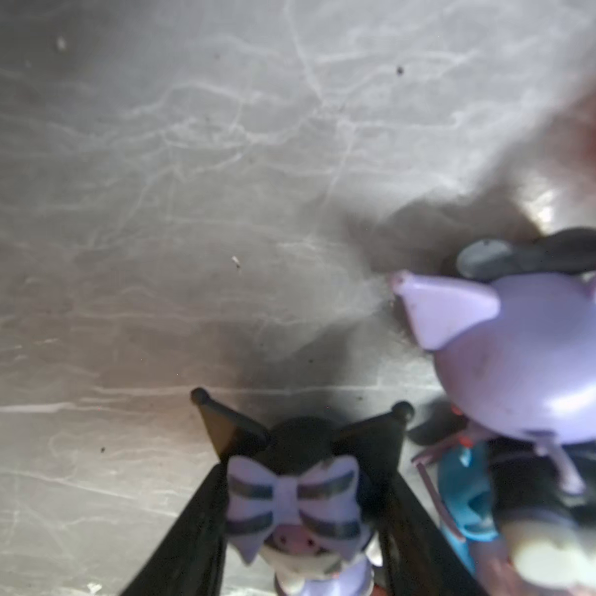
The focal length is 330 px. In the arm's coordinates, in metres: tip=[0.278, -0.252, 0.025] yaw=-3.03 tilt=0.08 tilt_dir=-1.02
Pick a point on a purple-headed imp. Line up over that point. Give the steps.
Purple-headed imp: pixel (546, 361)
Spot straight below the gripper: (302, 445)
Error right in the image ≈ 0.042 m
Error up in the image ≈ 0.052 m
Image right, in the arm's axes = (cos(yaw), sin(yaw)) = (cos(-3.03), sin(-3.03)) = (-0.994, -0.111)
Image up, in the arm's axes = (-sin(yaw), cos(yaw)) = (0.111, -0.994)
Move = error right × image right + error up × image up = 0.042 × (-0.994, -0.111) + 0.052 × (0.111, -0.994) = (-0.036, -0.056) m
New position = tip + move = (0.278, -0.252) + (-0.036, -0.056) = (0.242, -0.308) m
Distance to move = √((-0.036)² + (-0.056)²) = 0.067 m
Lined up to begin with (within 0.02 m)? 0.067 ≥ 0.02, so no
